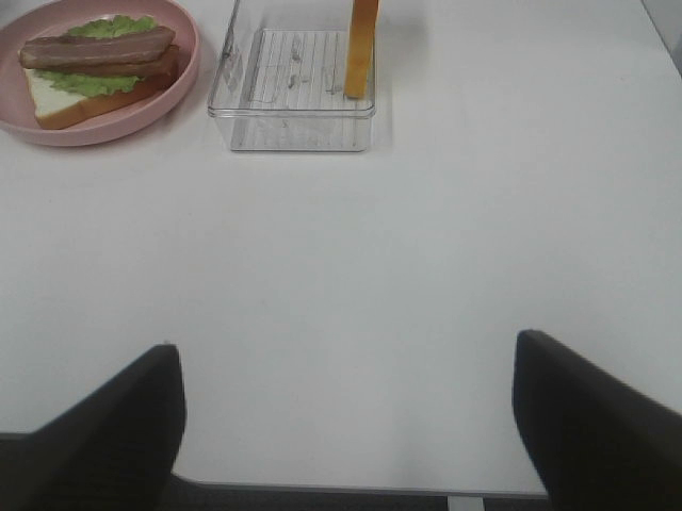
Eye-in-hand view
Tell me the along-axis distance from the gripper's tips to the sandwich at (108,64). 38.6 cm more.
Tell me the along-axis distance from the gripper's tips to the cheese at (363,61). 36.9 cm more.
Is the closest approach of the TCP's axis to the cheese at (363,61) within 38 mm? no
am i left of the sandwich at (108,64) no
